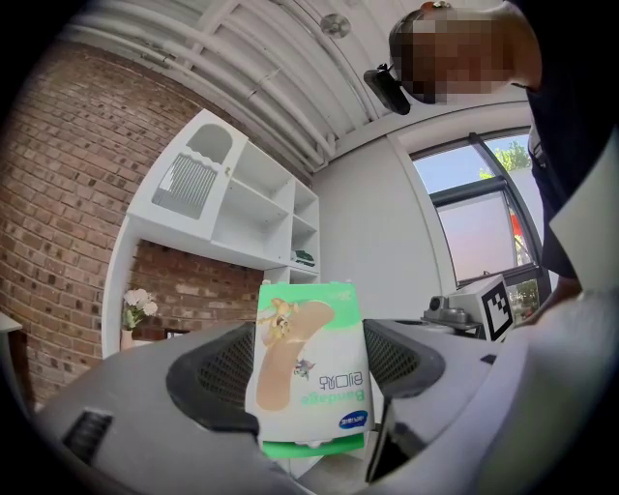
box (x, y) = x=309, y=362
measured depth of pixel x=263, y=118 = 1.089 m.
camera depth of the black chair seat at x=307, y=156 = Not found.
